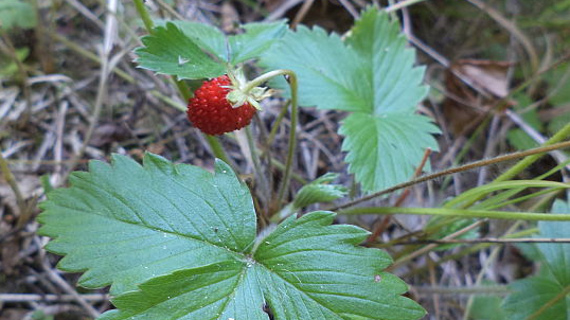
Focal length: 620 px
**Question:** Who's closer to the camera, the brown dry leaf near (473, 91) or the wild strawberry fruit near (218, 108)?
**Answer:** the wild strawberry fruit

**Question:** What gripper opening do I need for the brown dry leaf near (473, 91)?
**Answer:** approx. 1.5 cm

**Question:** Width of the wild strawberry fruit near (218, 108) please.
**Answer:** approx. 1.0 cm

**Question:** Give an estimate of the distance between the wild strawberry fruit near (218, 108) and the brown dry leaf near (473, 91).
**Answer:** approx. 9.5 cm

